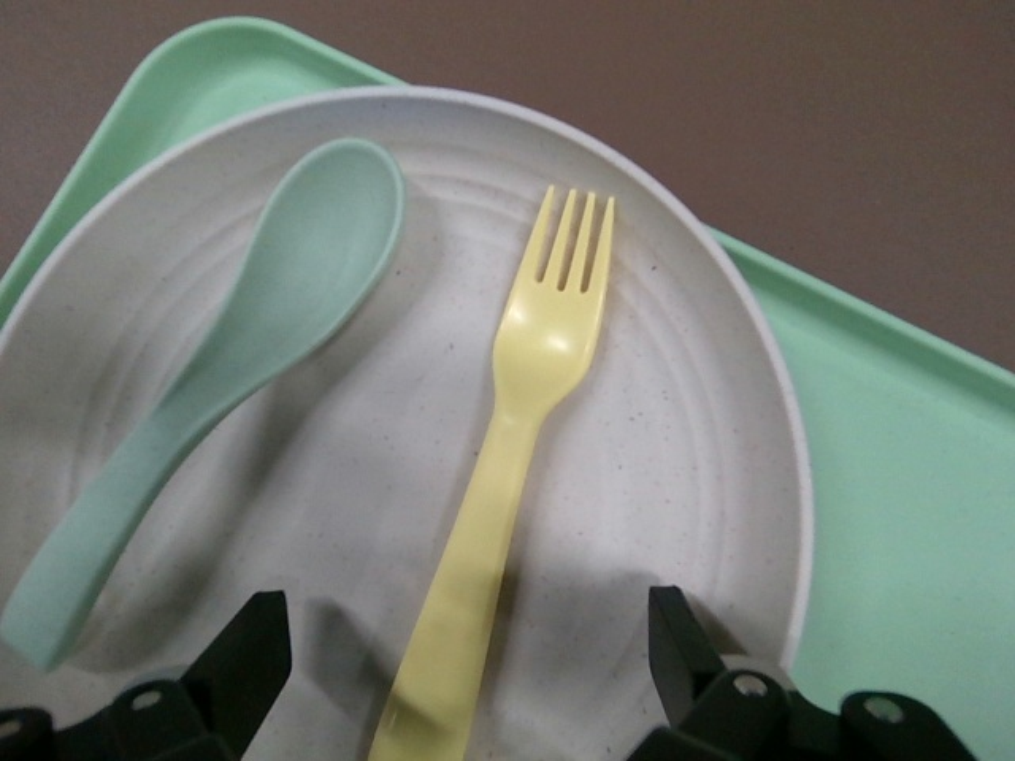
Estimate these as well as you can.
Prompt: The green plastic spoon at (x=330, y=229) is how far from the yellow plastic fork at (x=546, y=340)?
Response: The estimated distance from the green plastic spoon at (x=330, y=229) to the yellow plastic fork at (x=546, y=340) is 6.2 centimetres.

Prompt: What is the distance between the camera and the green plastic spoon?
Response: The distance from the camera to the green plastic spoon is 15.6 centimetres.

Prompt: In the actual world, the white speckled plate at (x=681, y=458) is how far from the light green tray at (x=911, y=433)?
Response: The light green tray at (x=911, y=433) lies at a distance from the white speckled plate at (x=681, y=458) of about 6.1 centimetres.

